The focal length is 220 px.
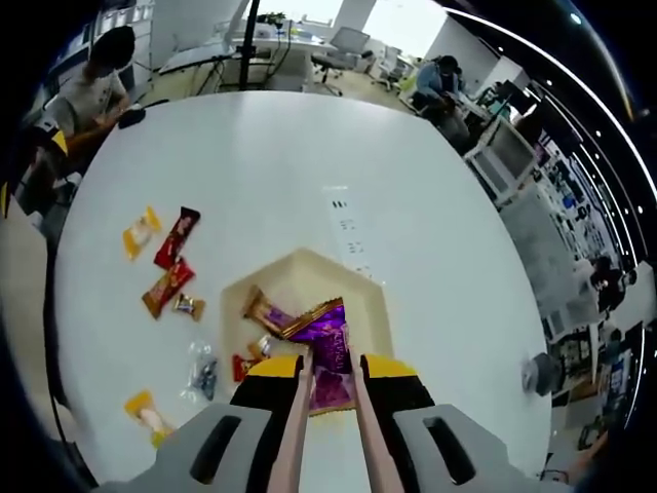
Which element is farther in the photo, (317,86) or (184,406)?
(317,86)

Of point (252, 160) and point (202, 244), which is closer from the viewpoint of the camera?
point (202, 244)

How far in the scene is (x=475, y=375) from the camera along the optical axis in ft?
0.946

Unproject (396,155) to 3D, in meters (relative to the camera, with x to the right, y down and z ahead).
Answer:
(0.166, -0.253, 0.504)

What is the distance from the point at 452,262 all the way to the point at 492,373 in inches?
10.05

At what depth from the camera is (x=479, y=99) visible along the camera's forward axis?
2439 mm

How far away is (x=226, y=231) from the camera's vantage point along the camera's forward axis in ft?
0.928

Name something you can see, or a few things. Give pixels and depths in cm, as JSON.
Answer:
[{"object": "purple packet", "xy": [326, 354], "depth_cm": 11.9}, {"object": "container", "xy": [309, 282], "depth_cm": 27.7}]

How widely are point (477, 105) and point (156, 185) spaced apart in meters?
4.439

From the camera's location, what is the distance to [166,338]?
19.5 cm

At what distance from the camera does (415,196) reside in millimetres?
443

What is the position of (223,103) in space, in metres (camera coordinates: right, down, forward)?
(-0.299, -0.411, 0.433)

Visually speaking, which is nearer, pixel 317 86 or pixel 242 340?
pixel 242 340

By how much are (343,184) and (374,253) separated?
146 millimetres

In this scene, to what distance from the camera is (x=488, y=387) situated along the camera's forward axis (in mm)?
282

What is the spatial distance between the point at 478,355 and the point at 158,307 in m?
0.521

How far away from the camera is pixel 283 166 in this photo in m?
0.370

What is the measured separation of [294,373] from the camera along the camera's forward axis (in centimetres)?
8.1
